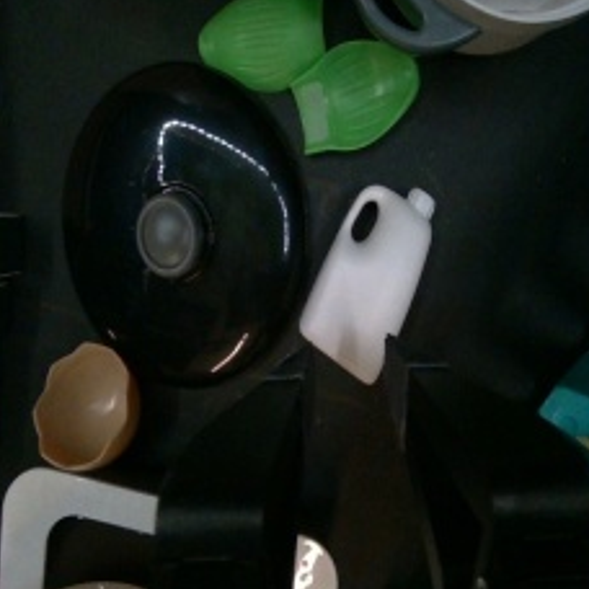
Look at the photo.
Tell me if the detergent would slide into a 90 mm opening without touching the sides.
yes
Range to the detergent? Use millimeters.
approximately 180 mm
